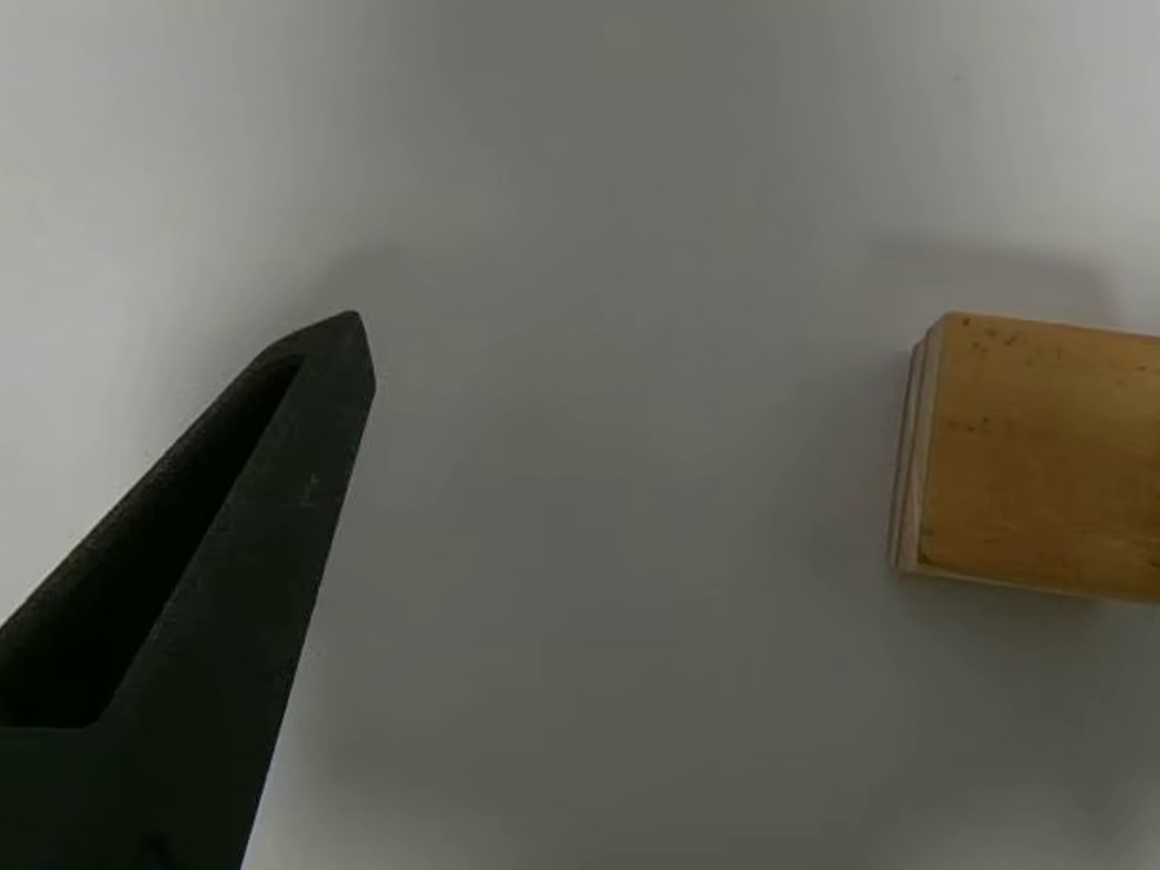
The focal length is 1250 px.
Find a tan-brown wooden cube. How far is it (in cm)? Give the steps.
Position in the image: (1054, 460)
Edges: (1035, 592), (1069, 326)
Span in the image = √((1069 - 1035)² + (592 - 326)²) = 268 px
True span ≈ 2.7 cm
Distance from the camera = focal length × true span / span in the image = 1250 × 2.7 / 268 = 12.6 cm
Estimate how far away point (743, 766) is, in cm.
14.3
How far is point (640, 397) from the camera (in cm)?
15.0
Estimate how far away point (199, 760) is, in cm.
8.6
